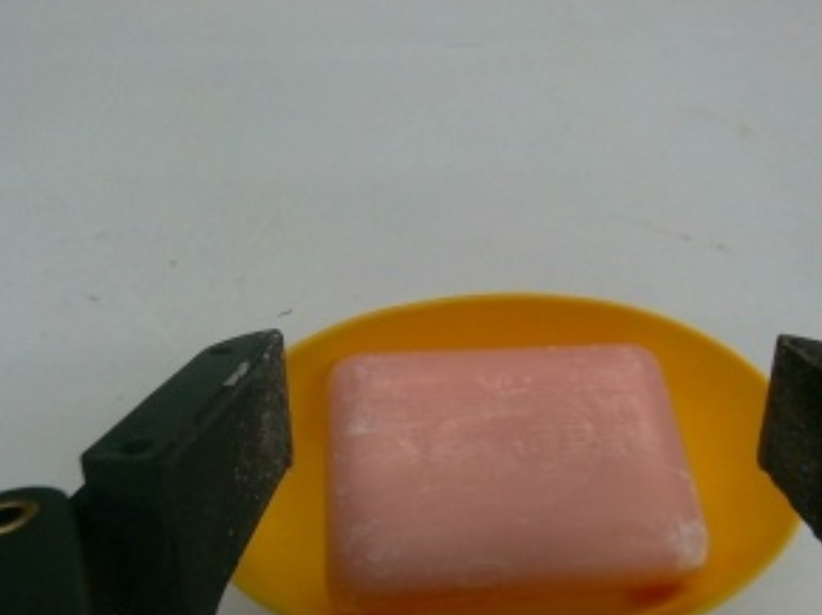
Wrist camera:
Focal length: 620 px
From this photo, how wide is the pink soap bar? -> 5.0cm
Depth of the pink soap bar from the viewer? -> 12.1cm
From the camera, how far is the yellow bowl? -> 14.7cm
